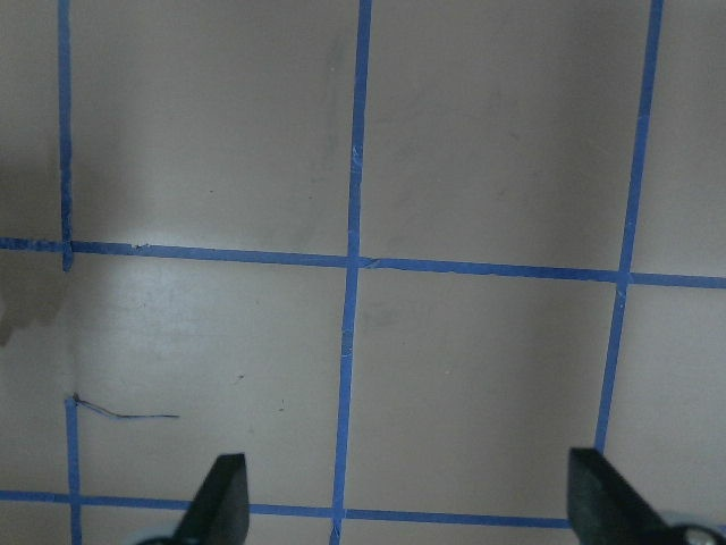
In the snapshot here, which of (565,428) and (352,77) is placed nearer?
(352,77)

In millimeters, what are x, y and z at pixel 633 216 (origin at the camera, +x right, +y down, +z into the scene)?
(232, -49, 457)

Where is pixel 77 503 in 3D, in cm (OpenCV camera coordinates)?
(-27.1, 21.8, 49.5)

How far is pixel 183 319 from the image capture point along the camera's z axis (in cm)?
46.7

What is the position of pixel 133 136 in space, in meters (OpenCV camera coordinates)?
(-0.194, -0.113, 0.440)

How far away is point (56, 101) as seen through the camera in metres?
0.43

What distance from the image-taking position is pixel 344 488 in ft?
1.63

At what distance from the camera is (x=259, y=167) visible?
17.55 inches

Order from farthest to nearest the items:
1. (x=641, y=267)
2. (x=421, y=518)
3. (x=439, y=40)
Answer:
(x=421, y=518)
(x=641, y=267)
(x=439, y=40)

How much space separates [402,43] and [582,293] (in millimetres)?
264

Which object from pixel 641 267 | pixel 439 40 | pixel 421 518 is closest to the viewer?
pixel 439 40

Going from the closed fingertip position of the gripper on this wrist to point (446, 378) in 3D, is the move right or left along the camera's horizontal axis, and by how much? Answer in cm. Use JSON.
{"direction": "right", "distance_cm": 6.2}

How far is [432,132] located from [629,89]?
167mm

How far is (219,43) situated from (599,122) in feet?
1.05

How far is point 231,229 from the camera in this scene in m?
0.45

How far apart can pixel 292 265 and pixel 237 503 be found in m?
0.33

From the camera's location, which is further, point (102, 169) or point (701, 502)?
point (701, 502)

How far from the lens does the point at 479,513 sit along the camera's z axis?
1.649 ft

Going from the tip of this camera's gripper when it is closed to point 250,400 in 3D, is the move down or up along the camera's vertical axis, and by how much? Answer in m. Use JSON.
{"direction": "down", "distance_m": 0.059}

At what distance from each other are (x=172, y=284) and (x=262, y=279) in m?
0.08

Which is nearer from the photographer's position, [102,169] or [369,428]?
[102,169]

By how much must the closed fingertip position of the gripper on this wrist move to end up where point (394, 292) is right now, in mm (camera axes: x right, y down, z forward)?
(14, -40, 305)

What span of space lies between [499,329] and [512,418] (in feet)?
0.28

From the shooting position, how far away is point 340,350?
47.4 cm

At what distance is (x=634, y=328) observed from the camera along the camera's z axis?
474 millimetres

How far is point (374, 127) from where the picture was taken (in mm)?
442

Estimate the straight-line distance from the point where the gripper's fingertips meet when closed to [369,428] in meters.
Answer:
0.34
